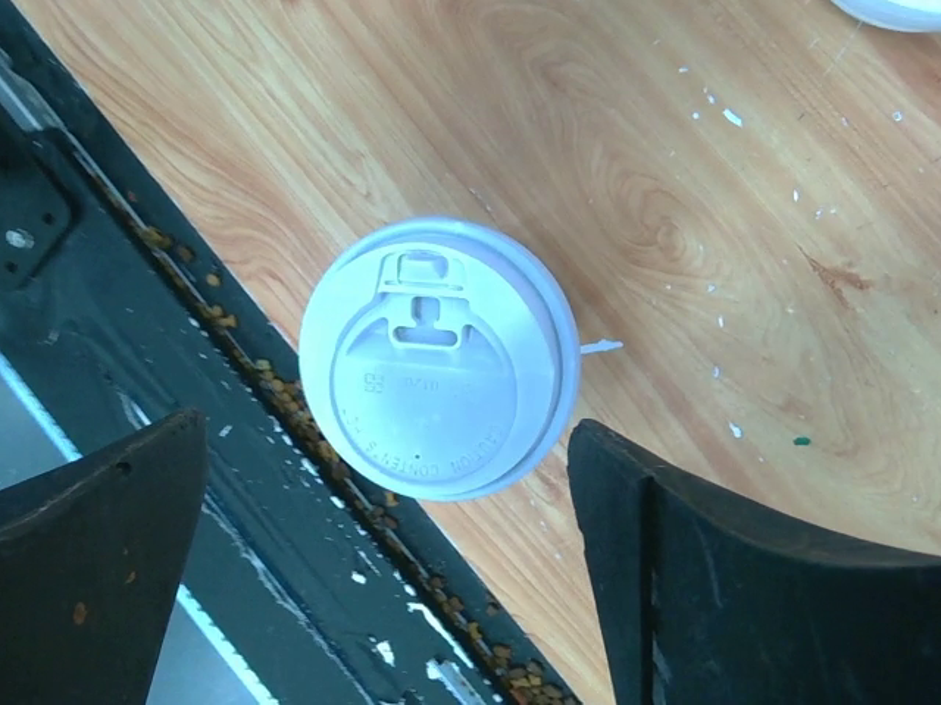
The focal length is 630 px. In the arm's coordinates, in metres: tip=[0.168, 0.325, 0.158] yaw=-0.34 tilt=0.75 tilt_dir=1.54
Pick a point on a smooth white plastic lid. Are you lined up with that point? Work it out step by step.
Smooth white plastic lid: at (441, 359)
Where the gripper would land, going straight down: (428, 388)
Offset right in the picture ≈ 0.004 m
Offset up in the picture ≈ 0.009 m
Picture right, in the arm's axes = (cos(yaw), sin(yaw)) = (cos(-0.34), sin(-0.34)) = (0.943, -0.333)
Picture up, in the arm's axes = (-sin(yaw), cos(yaw)) = (0.333, 0.943)
Move = offset right × picture right + offset up × picture up = 0.004 × (0.943, -0.333) + 0.009 × (0.333, 0.943) = (0.007, 0.007) m
Target = tip + move = (0.168, 0.325) + (0.007, 0.007) = (0.175, 0.332) m
Length of the move = √(0.007² + 0.007²) = 0.010 m
Lined up (within 0.02 m)? 0.010 < 0.02, so yes
